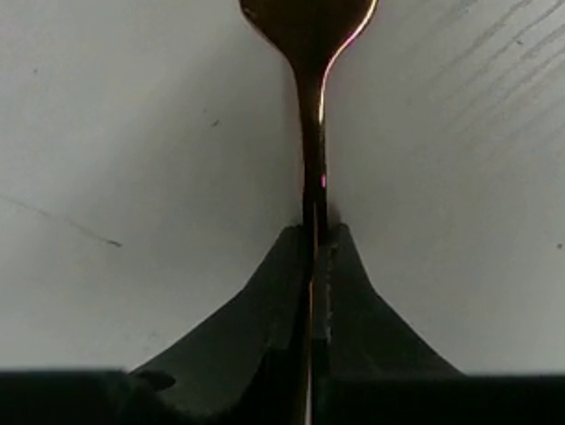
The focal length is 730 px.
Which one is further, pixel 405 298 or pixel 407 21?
pixel 405 298

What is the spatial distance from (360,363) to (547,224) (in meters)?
0.09

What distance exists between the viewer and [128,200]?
0.15 m

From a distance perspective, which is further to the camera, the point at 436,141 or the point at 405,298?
the point at 405,298

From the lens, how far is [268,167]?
0.479 ft

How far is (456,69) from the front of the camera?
132 mm

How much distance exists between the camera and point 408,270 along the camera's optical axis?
16.1cm

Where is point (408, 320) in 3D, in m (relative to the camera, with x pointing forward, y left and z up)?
(0.170, -0.030, -0.025)

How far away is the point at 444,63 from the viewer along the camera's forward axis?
0.13m

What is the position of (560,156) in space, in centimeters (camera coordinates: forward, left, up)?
(14.3, -5.6, 1.1)

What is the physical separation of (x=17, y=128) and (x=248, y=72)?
0.150 ft

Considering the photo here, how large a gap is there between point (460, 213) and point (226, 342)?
78mm

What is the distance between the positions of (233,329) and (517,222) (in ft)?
0.27

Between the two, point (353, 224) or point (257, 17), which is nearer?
point (257, 17)

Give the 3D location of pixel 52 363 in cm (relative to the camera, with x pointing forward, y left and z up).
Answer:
(17.9, 5.4, -3.5)

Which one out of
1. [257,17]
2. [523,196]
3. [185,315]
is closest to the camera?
[257,17]

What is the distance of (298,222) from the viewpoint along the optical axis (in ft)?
0.50

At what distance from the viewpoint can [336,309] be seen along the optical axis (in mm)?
99

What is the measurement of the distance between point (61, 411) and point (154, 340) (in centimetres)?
14.4

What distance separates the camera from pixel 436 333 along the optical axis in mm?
173

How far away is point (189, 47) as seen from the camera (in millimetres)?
131

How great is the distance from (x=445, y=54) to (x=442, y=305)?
63 mm

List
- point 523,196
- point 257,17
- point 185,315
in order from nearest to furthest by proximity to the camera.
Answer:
point 257,17, point 523,196, point 185,315
